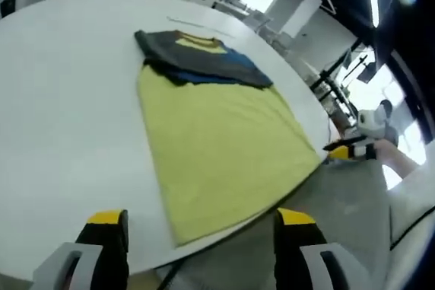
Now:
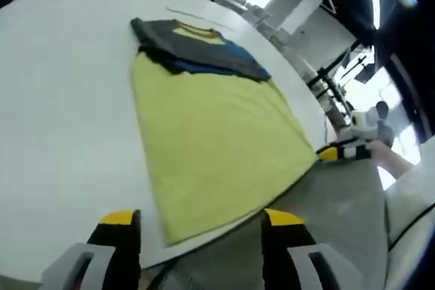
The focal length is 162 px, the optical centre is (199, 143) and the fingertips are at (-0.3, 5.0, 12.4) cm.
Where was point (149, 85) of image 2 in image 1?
[154, 96]
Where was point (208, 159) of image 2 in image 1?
[212, 165]
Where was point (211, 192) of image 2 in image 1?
[215, 196]
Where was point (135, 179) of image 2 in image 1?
[143, 184]
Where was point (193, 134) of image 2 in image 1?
[197, 142]
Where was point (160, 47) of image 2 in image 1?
[163, 59]
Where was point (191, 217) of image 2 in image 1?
[196, 220]
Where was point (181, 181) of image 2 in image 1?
[186, 186]
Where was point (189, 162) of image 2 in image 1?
[194, 168]
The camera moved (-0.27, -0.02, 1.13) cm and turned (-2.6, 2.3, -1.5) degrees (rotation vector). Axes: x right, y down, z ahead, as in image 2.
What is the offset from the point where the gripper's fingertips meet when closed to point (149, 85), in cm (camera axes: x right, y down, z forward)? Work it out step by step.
In image 1: (154, 96)
Lens distortion: small
Corrected for the turn = (154, 96) rotated by (2.6, -2.3, 1.5) degrees = (148, 86)
Disparity in x = 148 − 149 = -1 px, too small to triangulate
Estimated depth ≈ 18.5 cm
Right of the camera ≈ -6.3 cm
Down from the camera ≈ -7.2 cm
From the fingertips = (right, down, depth) − fingertips = (-6.3, -7.2, 18.5) − (-0.3, 5.0, 12.4) = (-6.0, -12.2, 6.1) cm
Between the fingers? no
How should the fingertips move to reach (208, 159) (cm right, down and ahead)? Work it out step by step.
In image 1: (212, 165)
Lens distortion: small
Corrected for the turn = (212, 165) rotated by (2.6, -2.3, 1.5) degrees = (205, 158)
Disparity in x = 205 − 208 = -3 px, too small to triangulate
Estimated depth ≈ 17.6 cm
Right of the camera = (x − centre x) × depth / focal length = (208 − 199) × 17.6 / 162 = 1.0 cm
Down from the camera = (y − centre y) × depth / focal length = (159 − 143) × 17.6 / 162 = 1.7 cm
From the fingertips = (right, down, depth) − fingertips = (1.0, 1.7, 17.6) − (-0.3, 5.0, 12.4) = (1.3, -3.3, 5.2) cm
Between the fingers? no
